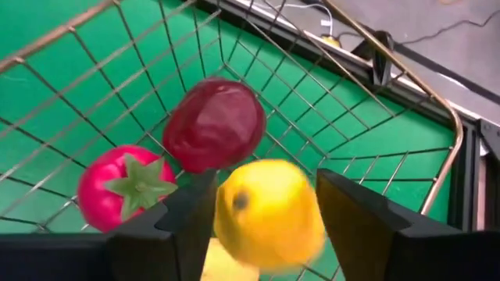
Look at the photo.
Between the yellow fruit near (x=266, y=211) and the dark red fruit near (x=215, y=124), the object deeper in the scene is the dark red fruit.
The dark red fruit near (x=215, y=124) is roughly 8 cm across.
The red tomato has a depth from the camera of 17 cm.
